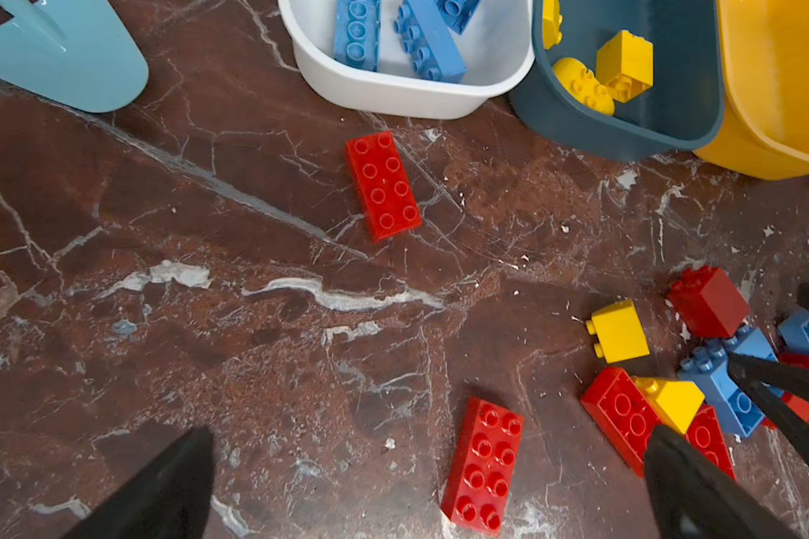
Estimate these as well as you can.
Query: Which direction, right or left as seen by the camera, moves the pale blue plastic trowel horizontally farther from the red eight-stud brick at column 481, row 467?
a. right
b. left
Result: b
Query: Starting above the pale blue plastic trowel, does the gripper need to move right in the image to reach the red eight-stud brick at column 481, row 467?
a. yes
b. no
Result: a
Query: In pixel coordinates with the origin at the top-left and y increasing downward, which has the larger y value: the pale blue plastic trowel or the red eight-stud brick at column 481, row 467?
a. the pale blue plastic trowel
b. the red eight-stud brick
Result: b
